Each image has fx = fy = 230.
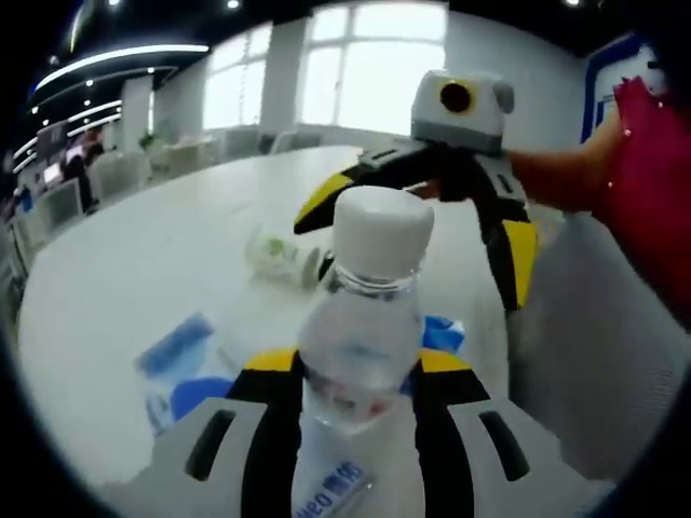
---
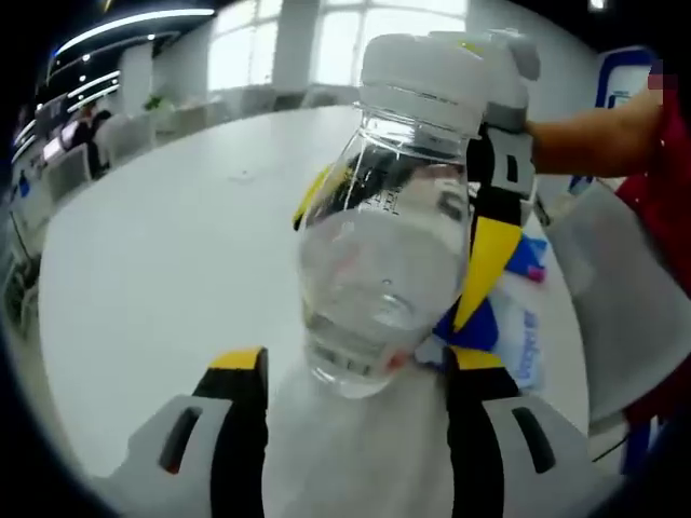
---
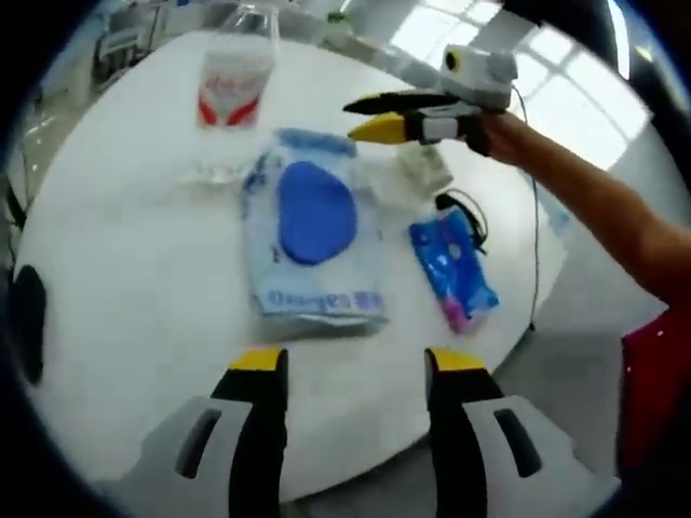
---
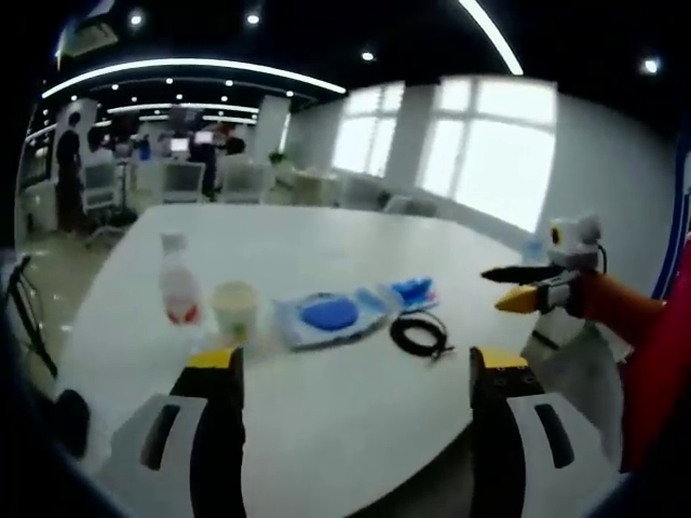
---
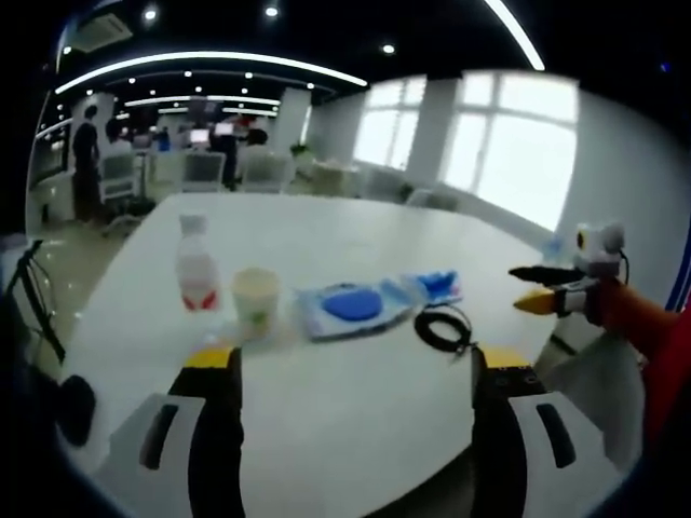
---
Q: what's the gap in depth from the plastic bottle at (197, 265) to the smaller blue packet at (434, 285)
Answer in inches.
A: approximately 11.3 inches
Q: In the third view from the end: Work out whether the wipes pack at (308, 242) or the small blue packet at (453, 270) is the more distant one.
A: the small blue packet
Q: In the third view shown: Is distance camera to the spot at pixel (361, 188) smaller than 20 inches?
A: yes
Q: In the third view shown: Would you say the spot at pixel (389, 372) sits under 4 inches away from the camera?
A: no
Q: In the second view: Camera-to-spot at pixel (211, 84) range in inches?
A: approximately 102.8 inches
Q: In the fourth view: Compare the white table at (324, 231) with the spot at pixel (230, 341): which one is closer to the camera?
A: the spot at pixel (230, 341)
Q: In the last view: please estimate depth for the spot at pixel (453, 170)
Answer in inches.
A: approximately 105.9 inches
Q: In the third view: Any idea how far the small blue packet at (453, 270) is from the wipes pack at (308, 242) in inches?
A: approximately 6.4 inches
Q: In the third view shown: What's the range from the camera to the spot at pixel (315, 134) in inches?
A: approximately 9.1 inches
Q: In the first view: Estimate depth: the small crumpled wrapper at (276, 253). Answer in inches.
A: approximately 10.3 inches
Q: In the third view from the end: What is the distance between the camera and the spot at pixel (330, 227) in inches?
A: approximately 7.7 inches
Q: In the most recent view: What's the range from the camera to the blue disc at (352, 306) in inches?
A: approximately 15.4 inches
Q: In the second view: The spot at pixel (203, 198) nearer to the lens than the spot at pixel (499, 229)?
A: no
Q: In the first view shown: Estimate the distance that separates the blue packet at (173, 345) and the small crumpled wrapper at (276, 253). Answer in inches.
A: approximately 6.3 inches
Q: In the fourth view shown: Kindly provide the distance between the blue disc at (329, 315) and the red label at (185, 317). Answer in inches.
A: approximately 9.6 inches
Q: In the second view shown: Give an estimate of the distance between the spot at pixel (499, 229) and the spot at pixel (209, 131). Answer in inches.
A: approximately 38.6 inches
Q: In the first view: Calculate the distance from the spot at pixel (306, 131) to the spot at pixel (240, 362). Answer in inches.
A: approximately 115.0 inches
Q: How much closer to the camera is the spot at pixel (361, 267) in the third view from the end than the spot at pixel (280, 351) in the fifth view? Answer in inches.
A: 3.2 inches
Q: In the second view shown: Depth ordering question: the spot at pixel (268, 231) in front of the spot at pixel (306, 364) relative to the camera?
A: no
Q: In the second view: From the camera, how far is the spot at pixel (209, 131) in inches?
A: approximately 26.4 inches
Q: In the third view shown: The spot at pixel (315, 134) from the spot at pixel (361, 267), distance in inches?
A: approximately 6.2 inches
